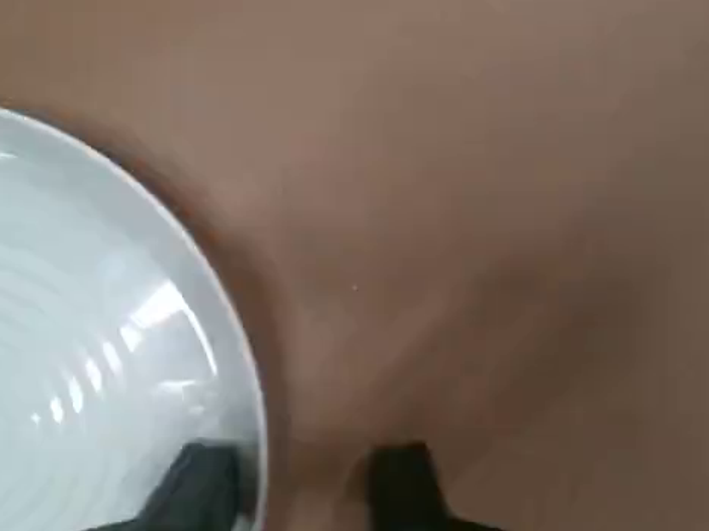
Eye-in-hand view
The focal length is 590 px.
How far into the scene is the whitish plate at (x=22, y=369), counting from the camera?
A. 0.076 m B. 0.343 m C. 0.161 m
C.
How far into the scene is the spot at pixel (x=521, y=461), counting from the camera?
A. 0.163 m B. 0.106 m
A.
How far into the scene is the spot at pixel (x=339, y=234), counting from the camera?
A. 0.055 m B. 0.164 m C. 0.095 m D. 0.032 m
B.
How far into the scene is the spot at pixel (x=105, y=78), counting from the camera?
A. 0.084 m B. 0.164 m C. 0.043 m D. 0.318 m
B.
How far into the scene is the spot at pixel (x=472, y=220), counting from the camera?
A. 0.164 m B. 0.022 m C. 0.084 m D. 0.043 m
A.
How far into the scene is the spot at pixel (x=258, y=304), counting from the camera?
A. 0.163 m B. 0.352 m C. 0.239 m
A.
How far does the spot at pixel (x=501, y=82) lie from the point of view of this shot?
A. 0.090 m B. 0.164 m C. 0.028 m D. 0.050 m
B.
